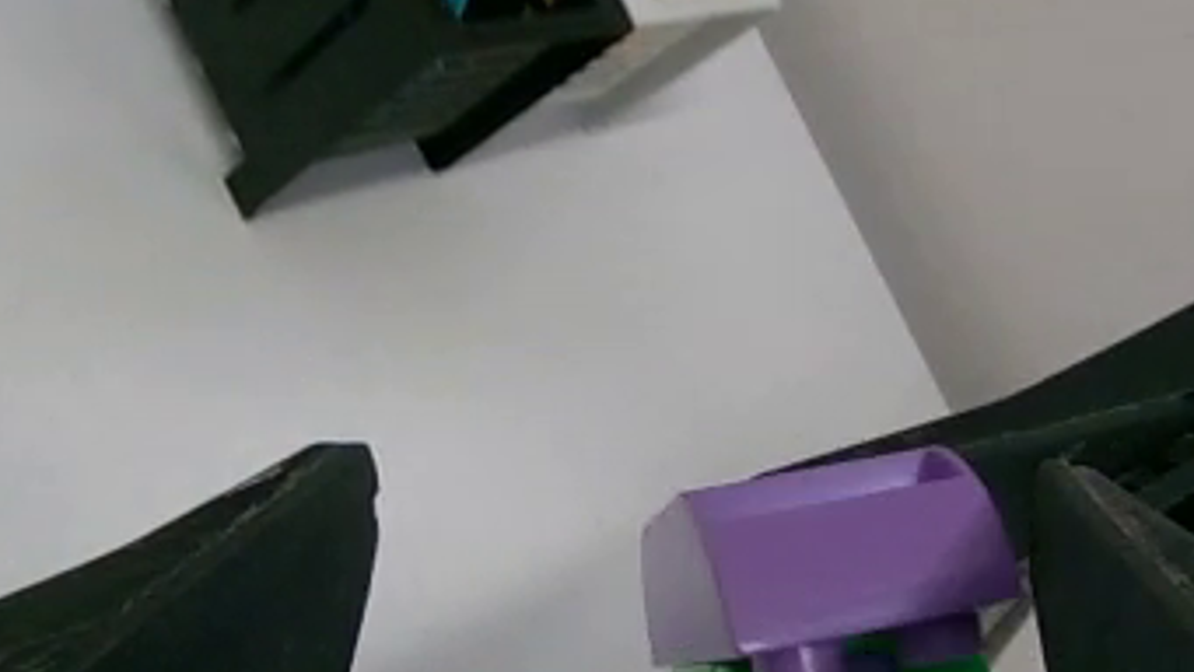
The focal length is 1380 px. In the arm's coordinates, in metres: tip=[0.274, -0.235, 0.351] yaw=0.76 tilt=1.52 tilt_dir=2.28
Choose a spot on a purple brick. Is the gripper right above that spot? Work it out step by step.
Purple brick: pixel (768, 572)
Where the gripper would land: (693, 484)
Gap right in the image ≈ 0.005 m
Gap up in the image ≈ -0.011 m
Image right, in the arm's axes = (cos(yaw), sin(yaw)) = (cos(0.76), sin(0.76)) = (0.725, 0.689)
Image up, in the arm's axes = (-sin(yaw), cos(yaw)) = (-0.689, 0.725)
Move = gap right × image right + gap up × image up = 0.005 × (0.725, 0.689) + (-0.011) × (-0.689, 0.725) = (0.011, -0.005) m
New position = tip + move = (0.274, -0.235) + (0.011, -0.005) = (0.285, -0.240) m
Length of the move = √(0.011² + (-0.005)²) = 0.012 m
Lined up (within 0.02 m)? 0.012 < 0.02, so yes
